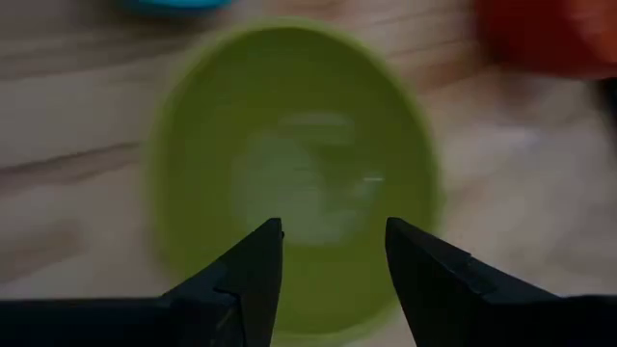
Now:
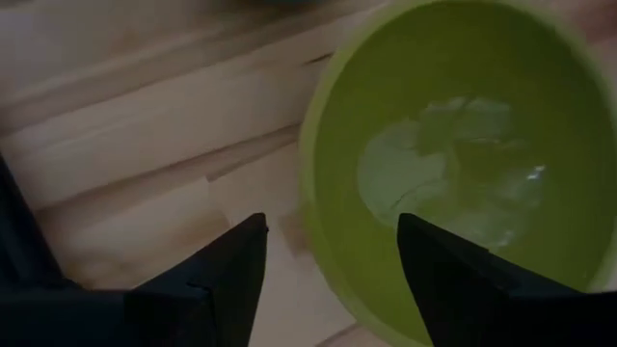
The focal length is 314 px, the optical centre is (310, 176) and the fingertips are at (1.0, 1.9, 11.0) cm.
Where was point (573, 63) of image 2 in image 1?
[392, 89]
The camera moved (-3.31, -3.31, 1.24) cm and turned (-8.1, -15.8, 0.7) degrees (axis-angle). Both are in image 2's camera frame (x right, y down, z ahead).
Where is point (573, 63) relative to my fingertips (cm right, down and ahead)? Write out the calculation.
In image 1: (392, 89)
Lens distortion: small
Without the rotation = (392, 89) rotated by (8.1, 15.8, -0.7) degrees = (501, 22)
Parallax in x = 501 − 573 = -72 px
Pixels from centre = 501 − 310 = 191 px
Depth = (focal length × move right − pixels from centre × move ahead) ÷ parallax = (314 × (-3.31) − 191 × 1.24) ÷ (-72) = (-1039.34 − 236.84) ÷ (-72) = -1276.18 ÷ (-72) = 17.7 cm
Right of the camera ≈ 15.0 cm
Down from the camera ≈ -6.5 cm
Offset = (right, down, depth) − fingertips = (15.0, -6.5, 17.7) − (1.0, 1.9, 11.0) = (14.0, -8.4, 6.7) cm
Between the fingers? no
